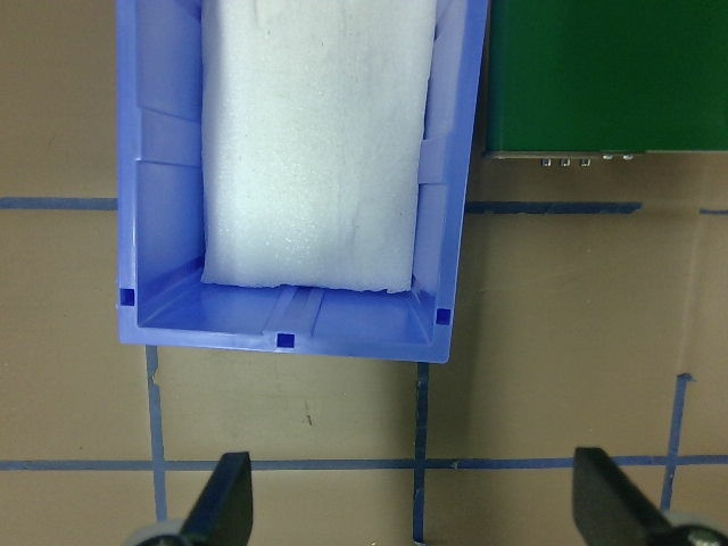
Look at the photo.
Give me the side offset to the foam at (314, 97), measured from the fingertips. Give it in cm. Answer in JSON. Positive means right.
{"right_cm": -5}

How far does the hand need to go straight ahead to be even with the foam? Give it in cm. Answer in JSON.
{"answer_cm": 25}

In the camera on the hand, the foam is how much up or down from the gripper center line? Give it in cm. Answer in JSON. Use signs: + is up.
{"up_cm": 16}

